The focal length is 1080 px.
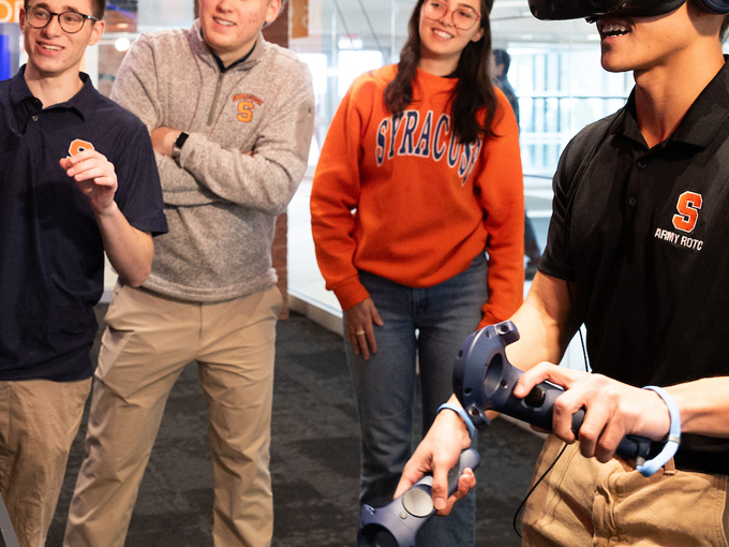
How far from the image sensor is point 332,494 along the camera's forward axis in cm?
389

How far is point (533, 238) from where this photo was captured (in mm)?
4905

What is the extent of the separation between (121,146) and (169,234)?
32 centimetres

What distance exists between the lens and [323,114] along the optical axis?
7.18 meters

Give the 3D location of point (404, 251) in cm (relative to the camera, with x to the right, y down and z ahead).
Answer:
(9, -5, 257)

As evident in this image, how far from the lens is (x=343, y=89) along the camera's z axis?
6.74 meters

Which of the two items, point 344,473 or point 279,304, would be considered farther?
point 344,473

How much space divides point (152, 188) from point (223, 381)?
548 millimetres

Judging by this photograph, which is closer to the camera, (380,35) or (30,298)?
(30,298)

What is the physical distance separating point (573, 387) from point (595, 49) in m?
3.55

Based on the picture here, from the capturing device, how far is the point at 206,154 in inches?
93.4

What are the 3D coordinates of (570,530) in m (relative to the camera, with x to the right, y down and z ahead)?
(0.27, 0.34, 1.45)

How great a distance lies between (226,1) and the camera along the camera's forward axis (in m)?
2.43

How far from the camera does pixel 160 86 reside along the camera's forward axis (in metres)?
2.51

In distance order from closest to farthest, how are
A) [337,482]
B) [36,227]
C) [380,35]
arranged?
[36,227] < [337,482] < [380,35]

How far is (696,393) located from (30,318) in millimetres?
1453

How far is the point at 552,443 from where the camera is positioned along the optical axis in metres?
1.54

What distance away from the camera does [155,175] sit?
7.40ft

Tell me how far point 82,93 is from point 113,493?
36.4 inches

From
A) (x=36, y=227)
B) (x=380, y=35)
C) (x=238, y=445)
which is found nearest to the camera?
(x=36, y=227)

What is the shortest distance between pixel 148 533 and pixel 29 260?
1564 mm

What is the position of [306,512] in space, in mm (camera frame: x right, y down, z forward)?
(-201, 817, 3704)

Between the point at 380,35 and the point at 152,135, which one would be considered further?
the point at 380,35
